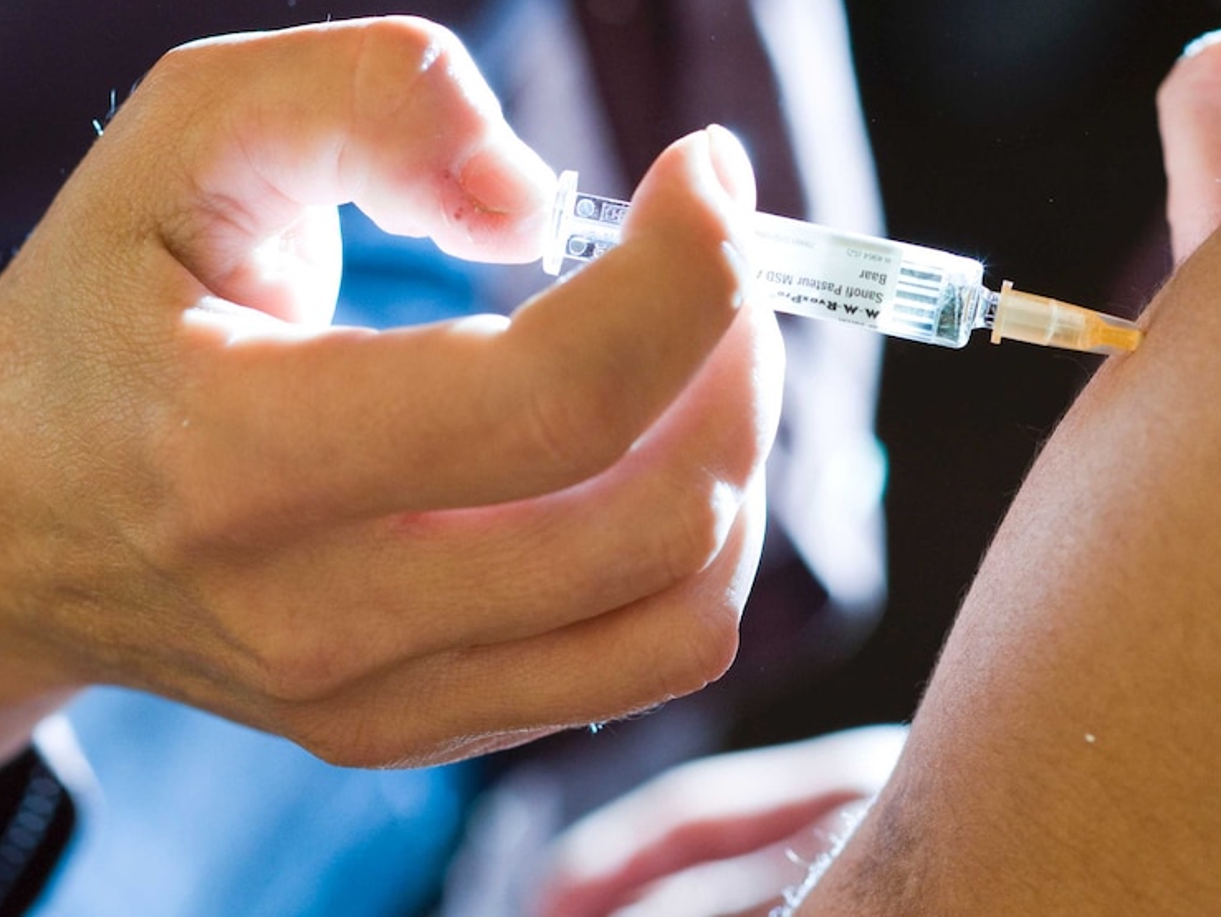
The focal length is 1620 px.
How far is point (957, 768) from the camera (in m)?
0.19
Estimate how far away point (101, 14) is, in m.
0.30
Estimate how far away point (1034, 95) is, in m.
0.32
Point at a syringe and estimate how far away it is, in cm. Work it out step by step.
Position in the image: (862, 280)
Endpoints: (555, 216), (1135, 340)
Span in pixels = sqrt((1135 - 555)**2 + (340 - 216)**2) = 593 px
Actual span ~ 7.8 cm
Distance from the camera = focal length * actual span / span in pixels = 1620 * 7.8 / 593 = 21.3 cm
